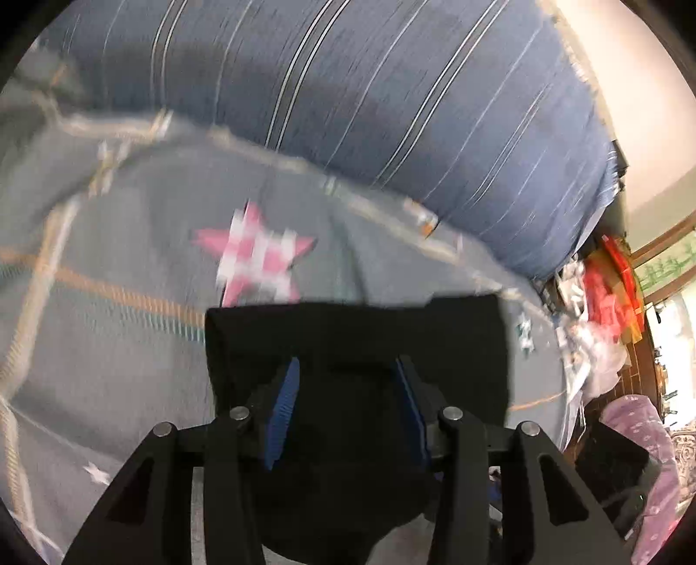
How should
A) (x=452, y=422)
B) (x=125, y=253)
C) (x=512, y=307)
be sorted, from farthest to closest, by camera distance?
(x=512, y=307) → (x=125, y=253) → (x=452, y=422)

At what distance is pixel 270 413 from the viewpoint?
0.080 m

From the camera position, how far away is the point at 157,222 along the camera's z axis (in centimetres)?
15.1

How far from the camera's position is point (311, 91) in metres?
0.222

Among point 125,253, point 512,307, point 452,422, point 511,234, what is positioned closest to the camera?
point 452,422

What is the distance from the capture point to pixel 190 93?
18.6 centimetres

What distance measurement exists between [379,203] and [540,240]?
437mm

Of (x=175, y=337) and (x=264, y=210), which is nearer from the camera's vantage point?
(x=175, y=337)

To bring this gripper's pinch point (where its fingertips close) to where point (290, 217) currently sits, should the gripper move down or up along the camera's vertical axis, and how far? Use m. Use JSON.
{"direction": "up", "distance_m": 0.100}

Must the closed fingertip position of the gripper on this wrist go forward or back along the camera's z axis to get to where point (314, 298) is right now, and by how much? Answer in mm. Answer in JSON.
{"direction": "forward", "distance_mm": 69}

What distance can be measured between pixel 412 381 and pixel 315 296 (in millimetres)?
116

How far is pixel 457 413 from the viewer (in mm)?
76

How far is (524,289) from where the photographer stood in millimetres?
532

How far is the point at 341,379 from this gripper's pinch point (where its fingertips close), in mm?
29

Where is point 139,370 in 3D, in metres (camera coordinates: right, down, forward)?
(-0.117, 0.045, 0.112)

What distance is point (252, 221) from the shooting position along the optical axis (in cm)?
20.0

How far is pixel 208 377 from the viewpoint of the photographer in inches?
5.14

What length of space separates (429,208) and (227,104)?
1.047 feet

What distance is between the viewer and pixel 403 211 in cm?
34.2

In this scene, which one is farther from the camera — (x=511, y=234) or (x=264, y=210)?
(x=511, y=234)

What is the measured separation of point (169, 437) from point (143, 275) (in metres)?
0.118

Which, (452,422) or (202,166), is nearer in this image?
(452,422)

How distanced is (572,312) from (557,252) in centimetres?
17.3

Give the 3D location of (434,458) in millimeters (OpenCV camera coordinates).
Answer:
(25, 49, 64)

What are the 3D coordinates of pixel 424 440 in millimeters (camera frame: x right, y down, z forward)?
(24, 46, 70)

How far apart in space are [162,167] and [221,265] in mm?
111

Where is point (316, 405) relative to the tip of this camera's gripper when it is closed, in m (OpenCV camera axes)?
(-0.017, 0.030, 0.011)
